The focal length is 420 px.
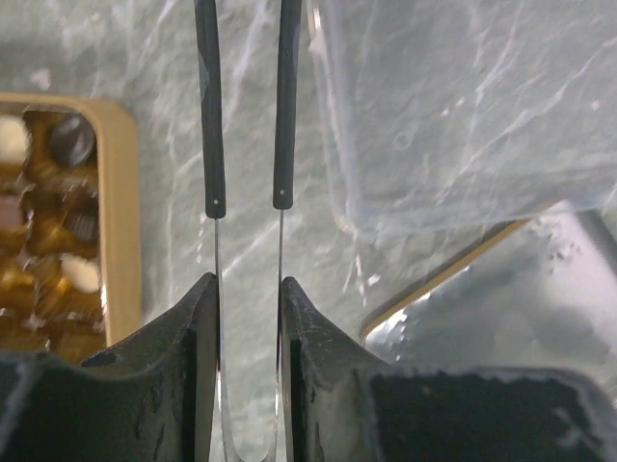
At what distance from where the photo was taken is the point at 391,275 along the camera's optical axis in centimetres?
30.4

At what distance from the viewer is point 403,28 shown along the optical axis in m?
0.258

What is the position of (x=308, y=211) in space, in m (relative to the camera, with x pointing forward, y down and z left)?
(0.287, -0.013, 0.001)

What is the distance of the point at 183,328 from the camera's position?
0.091 m

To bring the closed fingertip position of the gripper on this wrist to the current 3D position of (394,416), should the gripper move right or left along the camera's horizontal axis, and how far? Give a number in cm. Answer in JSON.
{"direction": "right", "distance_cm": 2.7}

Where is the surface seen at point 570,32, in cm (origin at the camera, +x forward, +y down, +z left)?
(26.5, -12.0, -15.7)

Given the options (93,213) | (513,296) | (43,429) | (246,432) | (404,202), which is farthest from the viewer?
(246,432)

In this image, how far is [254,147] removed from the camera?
0.272 metres

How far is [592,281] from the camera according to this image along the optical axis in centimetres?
31.3

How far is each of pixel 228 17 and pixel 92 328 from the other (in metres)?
0.211

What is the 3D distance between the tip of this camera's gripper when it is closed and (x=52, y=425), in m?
0.110

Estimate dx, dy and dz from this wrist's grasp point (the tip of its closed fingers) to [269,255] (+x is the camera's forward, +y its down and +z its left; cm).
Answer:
(14.6, -0.1, 0.8)

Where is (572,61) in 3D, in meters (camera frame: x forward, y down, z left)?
(0.270, -0.105, -0.161)

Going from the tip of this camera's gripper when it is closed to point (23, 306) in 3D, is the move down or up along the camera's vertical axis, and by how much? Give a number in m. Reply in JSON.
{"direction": "down", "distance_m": 0.029}

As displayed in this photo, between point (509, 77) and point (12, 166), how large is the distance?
0.993 ft

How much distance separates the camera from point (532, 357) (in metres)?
0.329

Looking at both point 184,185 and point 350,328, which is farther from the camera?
point 350,328

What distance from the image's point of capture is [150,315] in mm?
302

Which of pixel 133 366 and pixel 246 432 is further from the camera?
pixel 246 432

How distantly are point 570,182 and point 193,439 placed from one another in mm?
294

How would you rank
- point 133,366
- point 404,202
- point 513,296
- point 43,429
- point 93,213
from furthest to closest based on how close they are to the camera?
point 513,296, point 404,202, point 93,213, point 133,366, point 43,429

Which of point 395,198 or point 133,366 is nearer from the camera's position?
point 133,366

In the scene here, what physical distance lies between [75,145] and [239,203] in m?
0.108

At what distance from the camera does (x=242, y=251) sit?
0.292 m

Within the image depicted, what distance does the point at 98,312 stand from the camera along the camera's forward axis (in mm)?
249

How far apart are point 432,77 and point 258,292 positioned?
0.184m

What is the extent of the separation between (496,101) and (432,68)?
0.046 m
